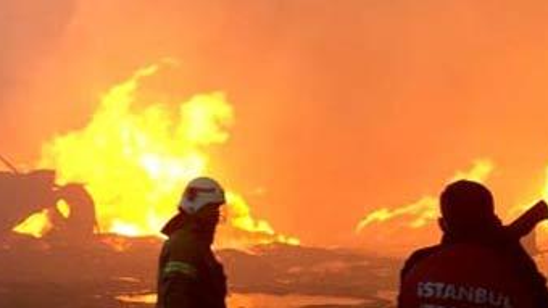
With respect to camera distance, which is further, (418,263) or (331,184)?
(331,184)

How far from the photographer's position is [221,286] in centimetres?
609

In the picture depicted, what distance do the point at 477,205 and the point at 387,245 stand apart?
2299 inches

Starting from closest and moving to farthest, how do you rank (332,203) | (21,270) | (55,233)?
(21,270) < (55,233) < (332,203)

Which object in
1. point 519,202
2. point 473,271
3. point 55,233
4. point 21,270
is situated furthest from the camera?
point 519,202

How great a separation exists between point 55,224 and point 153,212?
10.1 metres

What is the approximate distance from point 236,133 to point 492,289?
191 ft

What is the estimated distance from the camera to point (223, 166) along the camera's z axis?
61.1 metres

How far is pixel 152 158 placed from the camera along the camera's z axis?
55.7 meters

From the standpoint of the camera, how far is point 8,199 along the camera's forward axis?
134ft

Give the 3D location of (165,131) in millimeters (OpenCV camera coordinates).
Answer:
(-7092, -1459, 57919)

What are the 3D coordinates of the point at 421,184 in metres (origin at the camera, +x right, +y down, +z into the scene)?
(10.33, 2.14, 59.99)

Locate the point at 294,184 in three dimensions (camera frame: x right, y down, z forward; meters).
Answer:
(1.46, 2.20, 62.05)

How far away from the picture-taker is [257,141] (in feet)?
200

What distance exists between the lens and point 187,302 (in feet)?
19.1

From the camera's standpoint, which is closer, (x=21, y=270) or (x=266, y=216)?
(x=21, y=270)

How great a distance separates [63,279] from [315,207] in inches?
1222

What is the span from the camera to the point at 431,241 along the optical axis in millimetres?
61794

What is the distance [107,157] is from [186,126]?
5.57 m

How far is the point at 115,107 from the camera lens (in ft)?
204

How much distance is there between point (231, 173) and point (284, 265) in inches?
703

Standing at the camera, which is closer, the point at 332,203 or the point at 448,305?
the point at 448,305

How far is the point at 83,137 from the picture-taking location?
64.2 meters
